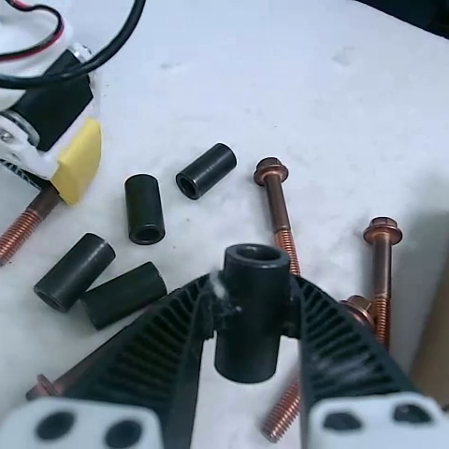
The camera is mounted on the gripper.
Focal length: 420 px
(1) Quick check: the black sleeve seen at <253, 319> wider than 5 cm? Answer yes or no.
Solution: no
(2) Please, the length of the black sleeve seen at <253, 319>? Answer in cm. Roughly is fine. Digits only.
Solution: 4
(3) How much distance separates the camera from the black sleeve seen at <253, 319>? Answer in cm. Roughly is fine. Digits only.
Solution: 12
